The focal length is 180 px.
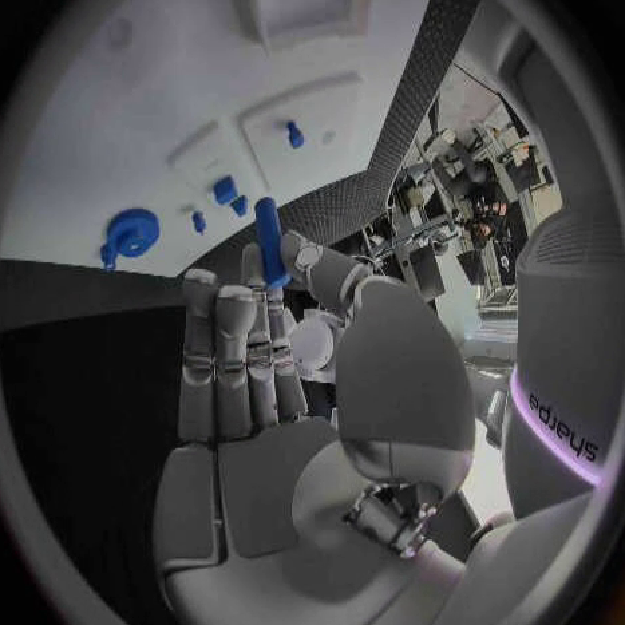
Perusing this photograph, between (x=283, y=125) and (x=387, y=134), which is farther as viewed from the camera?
(x=387, y=134)

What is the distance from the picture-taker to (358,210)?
0.427 metres

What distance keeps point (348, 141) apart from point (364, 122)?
0.093 feet

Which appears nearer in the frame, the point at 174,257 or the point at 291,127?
the point at 291,127

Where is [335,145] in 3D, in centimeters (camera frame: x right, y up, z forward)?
(2.7, 15.8, 17.6)

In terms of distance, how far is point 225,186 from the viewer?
0.497 feet

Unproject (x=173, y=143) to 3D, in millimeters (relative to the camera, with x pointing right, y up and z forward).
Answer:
(-107, 105, 90)

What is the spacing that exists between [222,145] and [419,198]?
4.730ft

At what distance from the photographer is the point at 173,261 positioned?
23.0 cm

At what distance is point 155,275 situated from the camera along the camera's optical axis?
0.739 ft

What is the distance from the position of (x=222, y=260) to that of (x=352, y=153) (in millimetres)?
288

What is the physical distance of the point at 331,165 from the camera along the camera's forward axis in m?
0.213

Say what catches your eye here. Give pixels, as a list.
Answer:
- gear (133, 232)
- blue peg (271, 242)

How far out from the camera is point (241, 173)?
0.158m

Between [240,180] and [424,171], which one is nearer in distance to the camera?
[240,180]

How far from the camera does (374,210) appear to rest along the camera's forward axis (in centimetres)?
46.7

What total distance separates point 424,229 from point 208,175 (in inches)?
52.43

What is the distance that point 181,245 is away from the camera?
0.690ft
